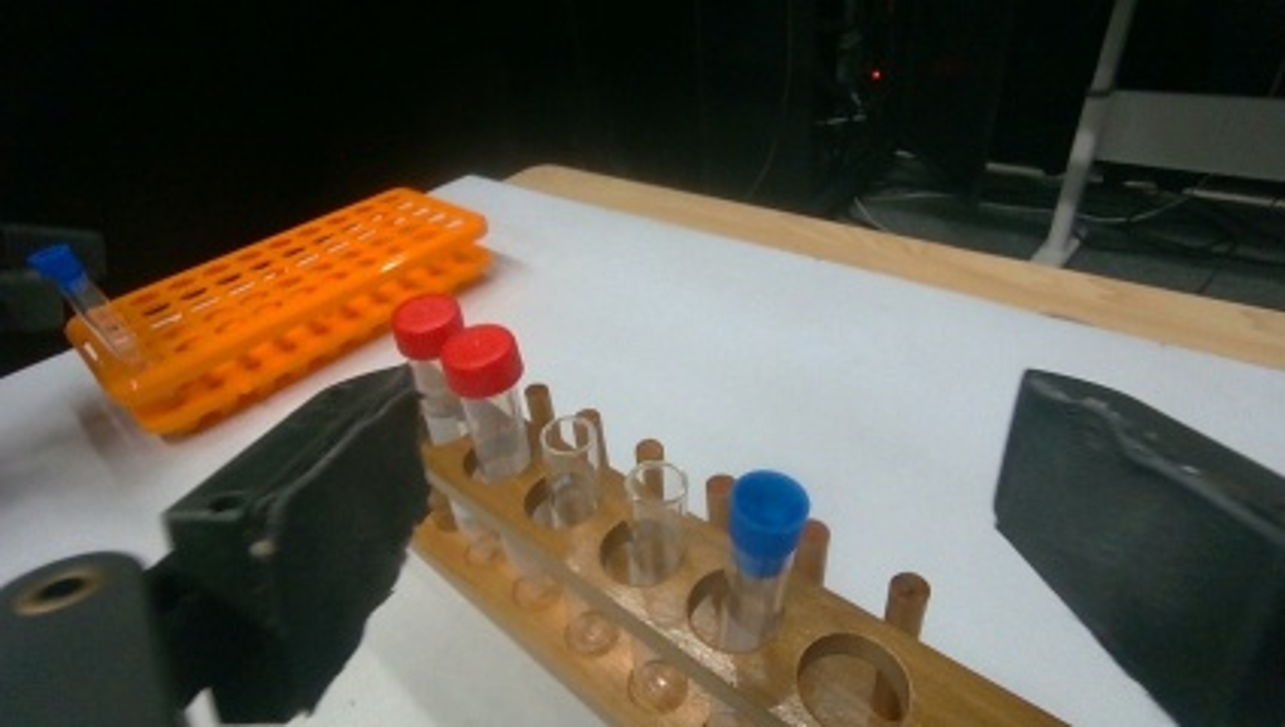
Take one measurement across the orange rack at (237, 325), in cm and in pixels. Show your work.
True size ≈ 23.8 cm
Edges: (105, 388), (476, 215)
Apparent size = sqrt((476 - 105)^2 + (388 - 215)^2) = 409 px
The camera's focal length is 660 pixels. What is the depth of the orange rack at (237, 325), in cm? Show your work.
Depth = focal length * true size / apparent size = 660 * 23.8 / 409 = 38.4 cm
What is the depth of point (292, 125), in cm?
105.1
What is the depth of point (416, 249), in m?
0.441
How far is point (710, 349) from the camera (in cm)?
38.8
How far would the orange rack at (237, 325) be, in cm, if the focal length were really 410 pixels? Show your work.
Depth = focal length * true size / apparent size = 410 * 23.8 / 409 = 23.9 cm
